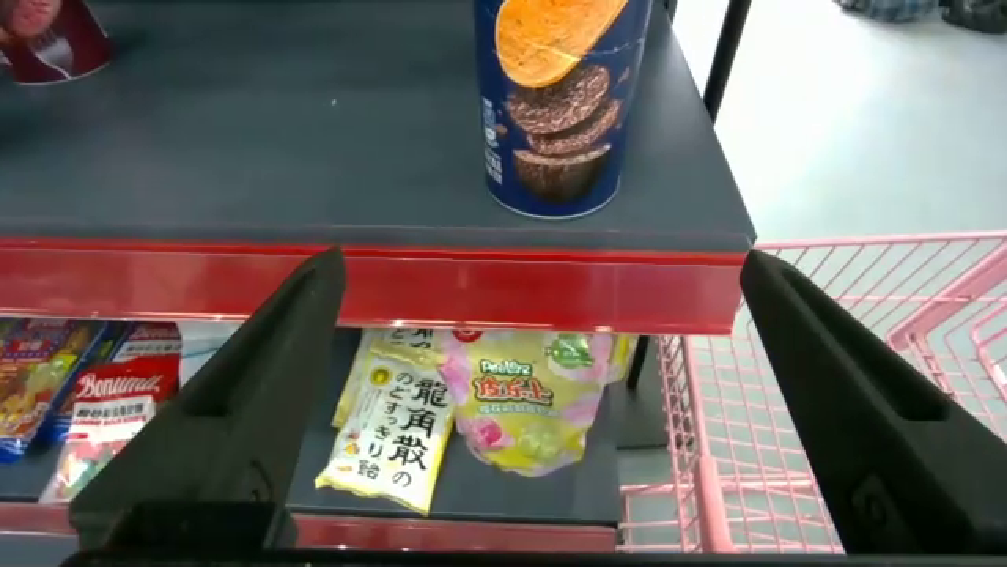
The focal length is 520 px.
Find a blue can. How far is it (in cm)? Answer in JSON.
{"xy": [557, 46], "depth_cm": 17.6}
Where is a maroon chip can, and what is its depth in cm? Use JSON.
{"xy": [54, 40], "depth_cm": 33.0}
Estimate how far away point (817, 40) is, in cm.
243.8
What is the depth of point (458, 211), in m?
0.24
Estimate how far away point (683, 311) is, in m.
0.23
